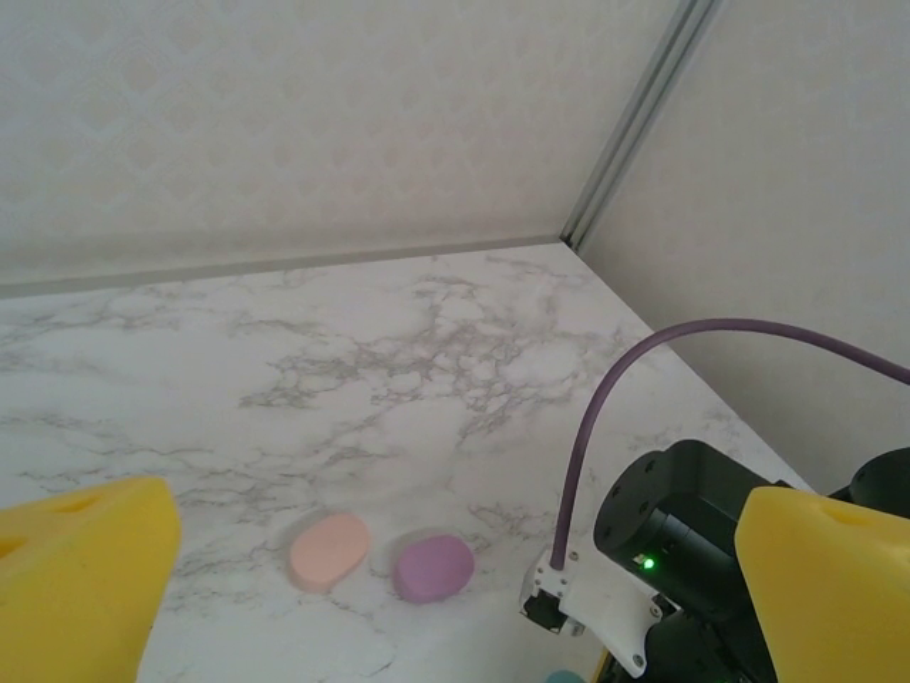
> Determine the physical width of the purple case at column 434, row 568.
44 mm
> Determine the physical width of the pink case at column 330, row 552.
43 mm
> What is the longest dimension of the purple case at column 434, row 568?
63 mm
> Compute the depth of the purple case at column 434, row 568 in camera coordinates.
401 mm
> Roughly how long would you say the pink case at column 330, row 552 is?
60 mm
